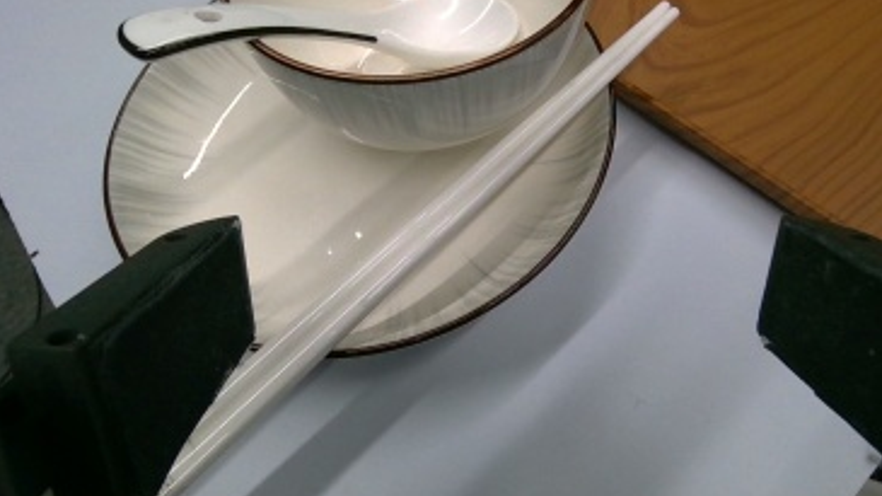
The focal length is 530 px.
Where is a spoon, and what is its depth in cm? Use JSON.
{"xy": [448, 27], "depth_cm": 19.7}
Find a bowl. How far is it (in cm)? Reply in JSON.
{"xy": [402, 107], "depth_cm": 14.2}
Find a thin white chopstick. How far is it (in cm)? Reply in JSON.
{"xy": [288, 356], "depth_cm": 14.3}
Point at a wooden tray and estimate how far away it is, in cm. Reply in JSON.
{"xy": [808, 76], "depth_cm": 20.5}
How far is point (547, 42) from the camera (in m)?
0.140
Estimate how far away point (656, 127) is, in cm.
20.6
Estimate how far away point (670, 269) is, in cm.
18.0
